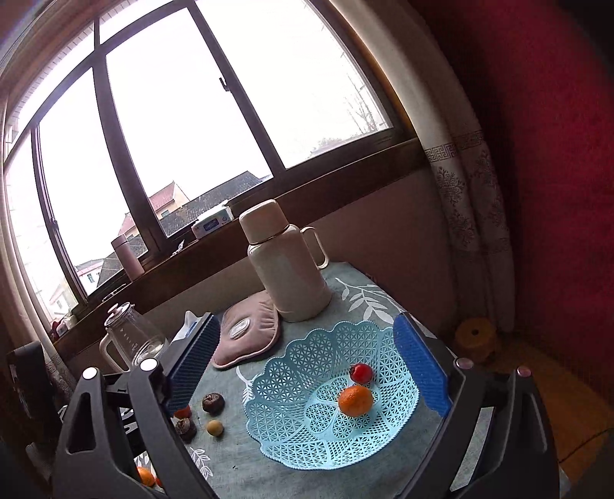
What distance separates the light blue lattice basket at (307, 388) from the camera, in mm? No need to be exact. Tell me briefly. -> 300 millimeters or so.
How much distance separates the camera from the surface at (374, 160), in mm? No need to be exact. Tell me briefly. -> Looks like 726 millimeters.
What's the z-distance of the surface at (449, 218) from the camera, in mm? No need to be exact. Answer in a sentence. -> The surface at (449, 218) sits about 768 millimeters away.
